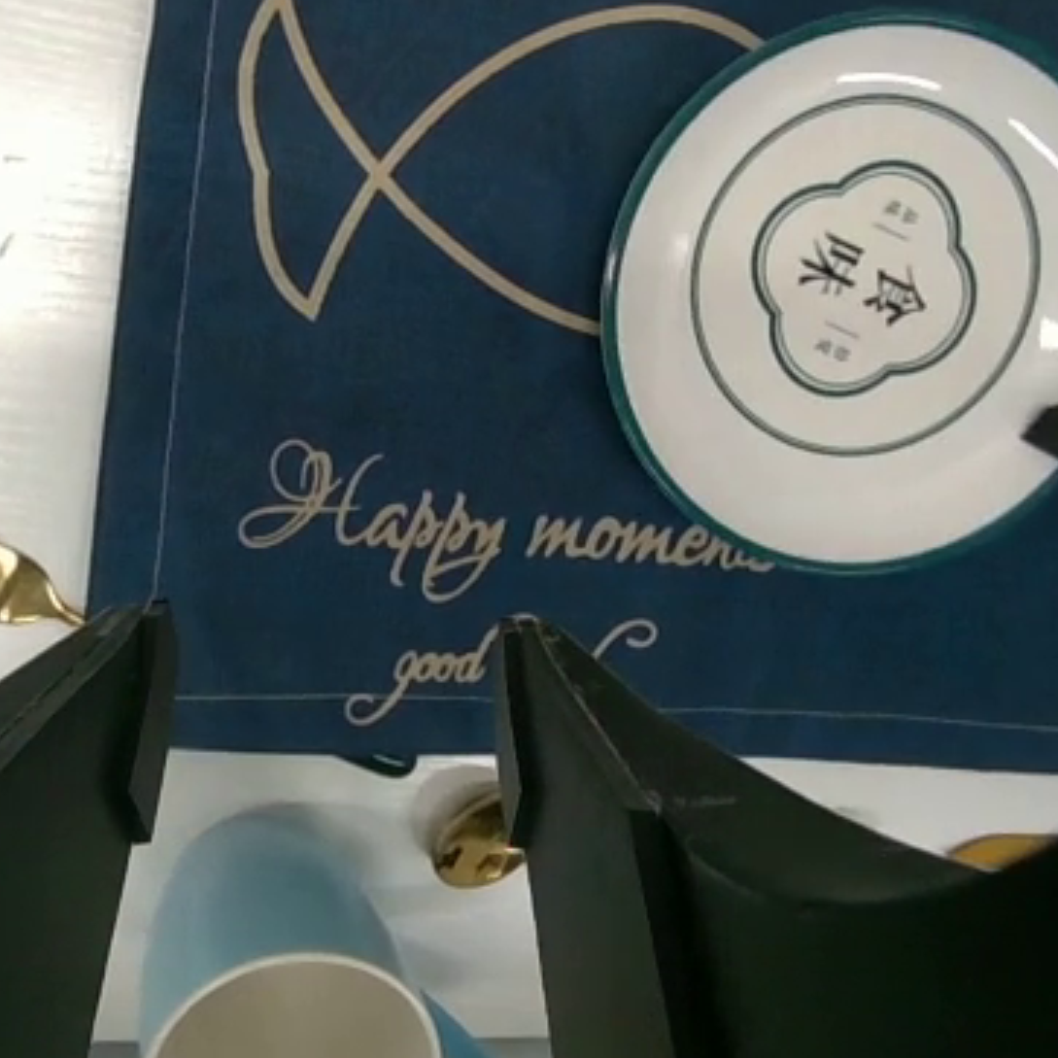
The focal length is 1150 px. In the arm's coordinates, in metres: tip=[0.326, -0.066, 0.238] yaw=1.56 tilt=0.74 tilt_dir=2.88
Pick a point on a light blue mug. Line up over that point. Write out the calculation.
Light blue mug: pixel (287, 1027)
Going straight down, the gripper lands at: (199, 443)
Offset right in the picture ≈ 0.017 m
Offset up in the picture ≈ -0.163 m
Picture right, in the arm's axes = (cos(yaw), sin(yaw)) = (cos(1.56), sin(1.56)) = (0.011, 1.000)
Picture up, in the arm's axes = (-sin(yaw), cos(yaw)) = (-1.000, 0.011)
Move = offset right * picture right + offset up * picture up = 0.017 * (0.011, 1.000) + (-0.163) * (-1.000, 0.011) = (0.163, 0.015) m
New position = tip + move = (0.326, -0.066) + (0.163, 0.015) = (0.489, -0.051) m
Length of the move = sqrt(0.163^2 + 0.015^2) = 0.164 m
Lined up before the move (within 0.02 m)? 0.164 >= 0.02, so no
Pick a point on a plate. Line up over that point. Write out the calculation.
Plate: pixel (867, 287)
Going straight down, the gripper lands at: (199, 443)
Offset right in the picture ≈ 0.230 m
Offset up in the picture ≈ 0.052 m
Picture right, in the arm's axes = (cos(yaw), sin(yaw)) = (cos(1.56), sin(1.56)) = (0.011, 1.000)
Picture up, in the arm's axes = (-sin(yaw), cos(yaw)) = (-1.000, 0.011)
Move = offset right * picture right + offset up * picture up = 0.230 * (0.011, 1.000) + 0.052 * (-1.000, 0.011) = (-0.049, 0.231) m
New position = tip + move = (0.326, -0.066) + (-0.049, 0.231) = (0.277, 0.165) m
Length of the move = sqrt((-0.049)^2 + 0.231^2) = 0.236 m
Lined up before the move (within 0.02 m)? 0.236 >= 0.02, so no
